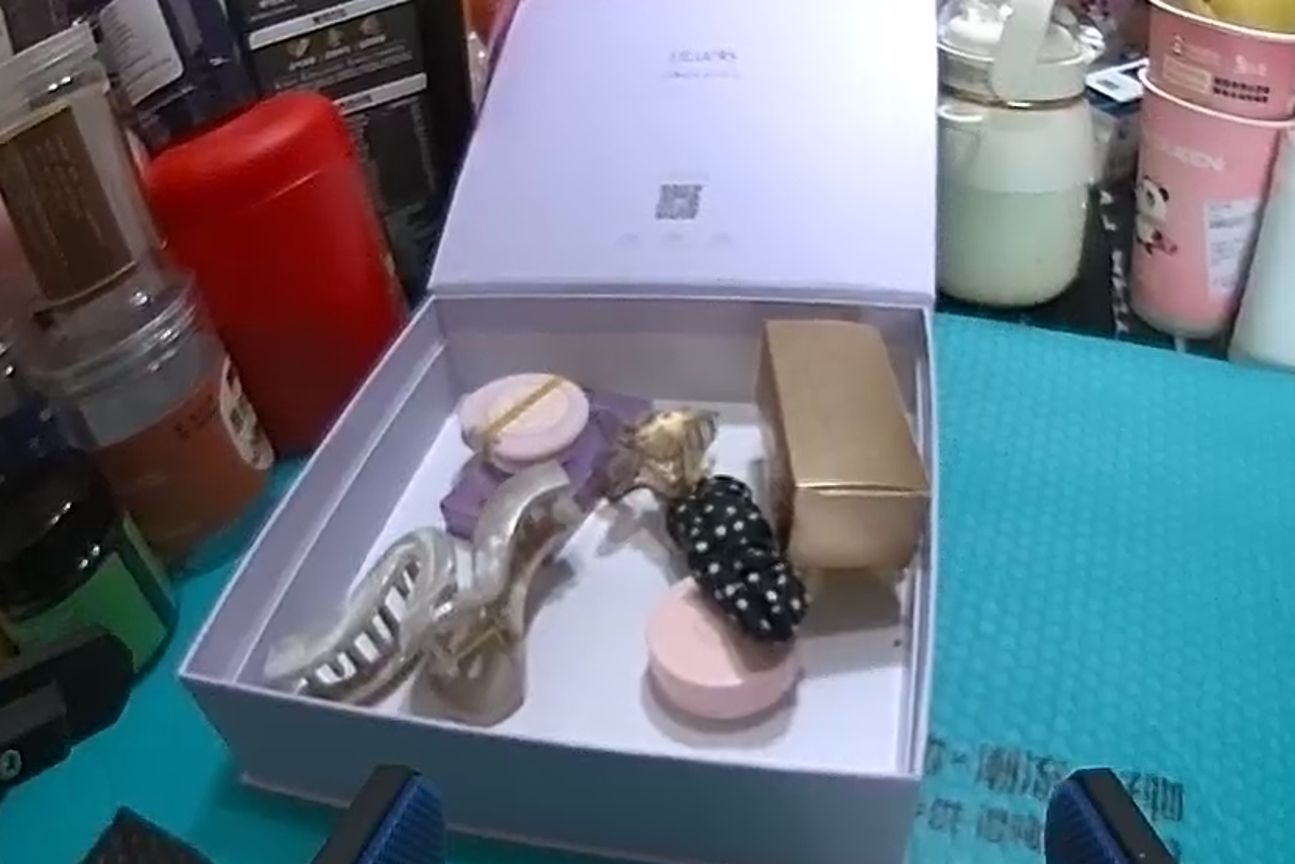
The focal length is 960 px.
For a vector drawn from the pink round compact at pixel (723,677) to the white jug in image coordinates, does its horizontal component point right or left? Answer: right
Cropping steadily from the right border, which object starts losing pixels first: the white jug or the lilac round compact at pixel (525,420)? Answer: the white jug
Pushing the red canister from its left side in the image, would it travel toward the edge or the middle of the photo? Answer: the middle
